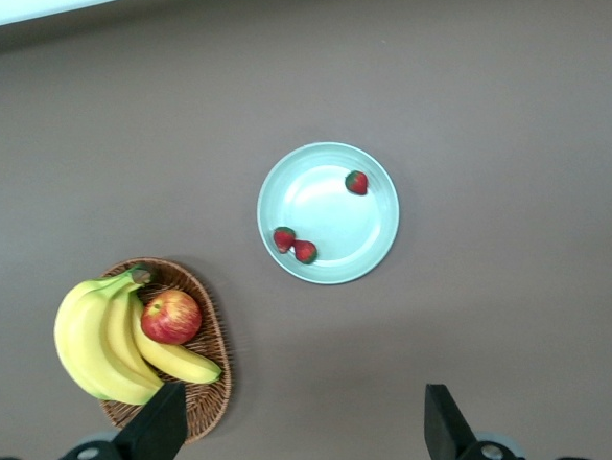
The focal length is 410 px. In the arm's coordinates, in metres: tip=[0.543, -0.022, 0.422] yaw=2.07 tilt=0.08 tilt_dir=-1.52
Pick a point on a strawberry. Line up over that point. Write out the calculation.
Strawberry: at (355, 180)
Spot straight below the gripper: (346, 268)
Offset right in the image ≈ 0.014 m
Offset up in the image ≈ 0.122 m
Image right, in the arm's axes = (cos(yaw), sin(yaw)) = (cos(2.07), sin(2.07)) = (-0.479, 0.878)
Image up, in the arm's axes = (-sin(yaw), cos(yaw)) = (-0.878, -0.479)
Move = offset right × image right + offset up × image up = 0.014 × (-0.479, 0.878) + 0.122 × (-0.878, -0.479) = (-0.114, -0.046) m
New position = tip + move = (0.543, -0.022) + (-0.114, -0.046) = (0.429, -0.068) m
Distance to move = √((-0.114)² + (-0.046)²) = 0.123 m
Already lined up (within 0.02 m)? 0.123 ≥ 0.02, so no
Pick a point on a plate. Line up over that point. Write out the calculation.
Plate: at (304, 196)
Spot straight below the gripper: (346, 268)
Offset right in the image ≈ -0.061 m
Offset up in the image ≈ 0.104 m
Image right, in the arm's axes = (cos(yaw), sin(yaw)) = (cos(2.07), sin(2.07)) = (-0.479, 0.878)
Image up, in the arm's axes = (-sin(yaw), cos(yaw)) = (-0.878, -0.479)
Move = offset right × image right + offset up × image up = -0.061 × (-0.479, 0.878) + 0.104 × (-0.878, -0.479) = (-0.062, -0.103) m
New position = tip + move = (0.543, -0.022) + (-0.062, -0.103) = (0.481, -0.125) m
Distance to move = √((-0.062)² + (-0.103)²) = 0.120 m
Already lined up (within 0.02 m)? 0.120 ≥ 0.02, so no
